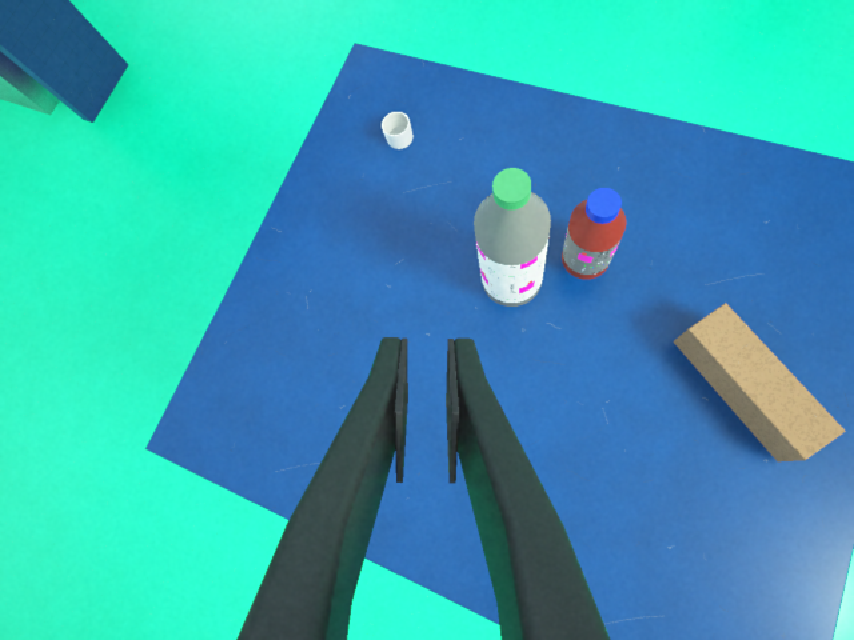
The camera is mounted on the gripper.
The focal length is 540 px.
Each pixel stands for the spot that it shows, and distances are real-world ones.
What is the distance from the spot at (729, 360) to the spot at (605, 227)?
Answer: 6.8 in.
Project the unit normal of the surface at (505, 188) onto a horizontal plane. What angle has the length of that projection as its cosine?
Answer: 90 degrees.
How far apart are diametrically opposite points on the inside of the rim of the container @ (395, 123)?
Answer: 1.3 in.
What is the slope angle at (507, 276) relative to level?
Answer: 90 degrees.
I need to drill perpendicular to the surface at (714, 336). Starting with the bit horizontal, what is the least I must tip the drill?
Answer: 90 degrees.
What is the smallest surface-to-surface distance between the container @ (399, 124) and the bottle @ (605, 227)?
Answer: 9.4 in.
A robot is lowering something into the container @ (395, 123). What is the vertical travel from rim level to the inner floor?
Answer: 1.1 in.
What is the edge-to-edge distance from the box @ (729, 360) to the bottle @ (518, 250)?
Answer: 5.9 in.
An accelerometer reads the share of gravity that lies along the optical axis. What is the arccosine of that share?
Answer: 18 degrees.
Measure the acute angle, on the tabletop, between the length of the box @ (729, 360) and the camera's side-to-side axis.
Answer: 57 degrees.
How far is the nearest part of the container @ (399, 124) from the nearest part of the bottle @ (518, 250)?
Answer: 7.5 in.
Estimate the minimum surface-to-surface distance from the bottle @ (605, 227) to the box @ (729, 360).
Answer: 4.1 in.
